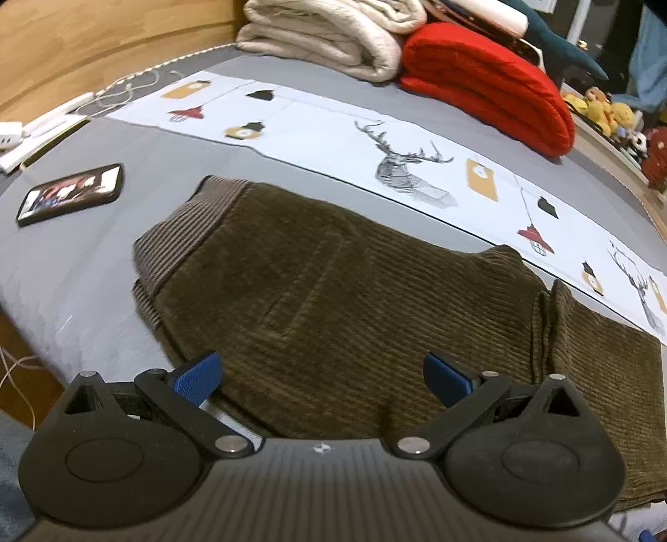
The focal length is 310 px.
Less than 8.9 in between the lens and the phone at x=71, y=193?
nope
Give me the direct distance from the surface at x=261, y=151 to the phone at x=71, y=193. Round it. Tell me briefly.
Close to 11 in.
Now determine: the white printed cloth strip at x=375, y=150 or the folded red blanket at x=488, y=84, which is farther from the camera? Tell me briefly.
The folded red blanket, by depth.
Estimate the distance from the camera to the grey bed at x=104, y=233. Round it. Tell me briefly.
Somewhere near 11 in.
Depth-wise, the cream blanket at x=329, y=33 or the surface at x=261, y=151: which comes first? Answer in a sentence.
Pretty sure it's the surface at x=261, y=151.
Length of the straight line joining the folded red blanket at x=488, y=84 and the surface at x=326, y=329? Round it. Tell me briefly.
Estimated: 34 in.
